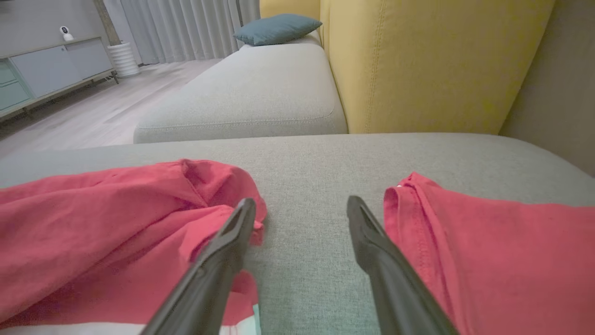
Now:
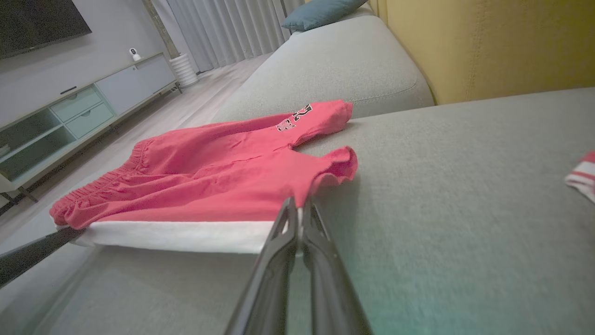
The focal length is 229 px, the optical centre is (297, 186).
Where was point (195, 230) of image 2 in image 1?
hidden
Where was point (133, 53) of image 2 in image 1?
[64, 32]
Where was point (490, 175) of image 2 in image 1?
[342, 191]
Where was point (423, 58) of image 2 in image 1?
[342, 92]
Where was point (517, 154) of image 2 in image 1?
[365, 177]
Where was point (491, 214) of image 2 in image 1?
[331, 218]
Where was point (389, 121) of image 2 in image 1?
[292, 142]
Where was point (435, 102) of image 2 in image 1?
[347, 130]
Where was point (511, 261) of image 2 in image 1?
[331, 250]
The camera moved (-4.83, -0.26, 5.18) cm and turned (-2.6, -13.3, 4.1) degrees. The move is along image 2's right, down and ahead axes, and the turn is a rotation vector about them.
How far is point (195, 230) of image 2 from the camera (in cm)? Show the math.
In image 1: hidden, so can't triangulate
Depth by eye ≈ 15.4 cm
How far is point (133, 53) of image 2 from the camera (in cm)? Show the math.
In image 1: (64, 32)
Lens distortion: too large to triangulate
Depth by eye ≈ 254.7 cm
